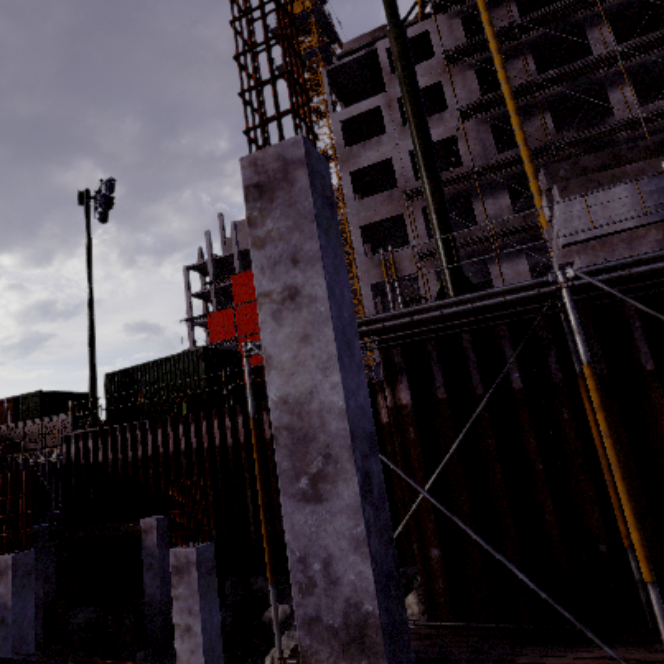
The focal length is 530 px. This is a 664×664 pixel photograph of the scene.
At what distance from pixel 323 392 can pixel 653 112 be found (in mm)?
31500

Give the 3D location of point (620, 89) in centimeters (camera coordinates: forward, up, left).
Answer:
(3056, 1333, -1540)

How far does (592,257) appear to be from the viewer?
422 inches

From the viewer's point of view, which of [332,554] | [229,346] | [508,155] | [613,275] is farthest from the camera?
[229,346]

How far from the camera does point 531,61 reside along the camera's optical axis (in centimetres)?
3240

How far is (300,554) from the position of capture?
12.4 ft

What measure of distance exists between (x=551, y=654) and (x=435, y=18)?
123 ft

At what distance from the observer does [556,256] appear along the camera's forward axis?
11.2 meters

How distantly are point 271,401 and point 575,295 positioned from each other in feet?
16.8

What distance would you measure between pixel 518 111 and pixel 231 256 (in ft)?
146

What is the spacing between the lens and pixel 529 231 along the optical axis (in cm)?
3118

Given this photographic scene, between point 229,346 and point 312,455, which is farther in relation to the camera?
point 229,346

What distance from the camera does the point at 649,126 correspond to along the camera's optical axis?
29.9m

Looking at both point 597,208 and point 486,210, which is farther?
point 486,210

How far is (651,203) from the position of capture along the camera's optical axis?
10471 millimetres

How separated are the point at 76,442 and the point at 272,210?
65.5 ft

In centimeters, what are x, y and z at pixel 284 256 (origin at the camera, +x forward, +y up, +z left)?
(415, 61, 40)

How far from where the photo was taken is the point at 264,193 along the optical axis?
14.1 ft

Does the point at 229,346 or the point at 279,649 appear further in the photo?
the point at 229,346

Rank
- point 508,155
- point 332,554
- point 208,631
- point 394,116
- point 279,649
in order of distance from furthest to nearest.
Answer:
point 394,116
point 508,155
point 208,631
point 279,649
point 332,554

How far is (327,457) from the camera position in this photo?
3809 millimetres

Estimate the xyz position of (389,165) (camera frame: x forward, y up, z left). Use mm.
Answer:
(36703, 11592, -3720)

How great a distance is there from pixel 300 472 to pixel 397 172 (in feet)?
108
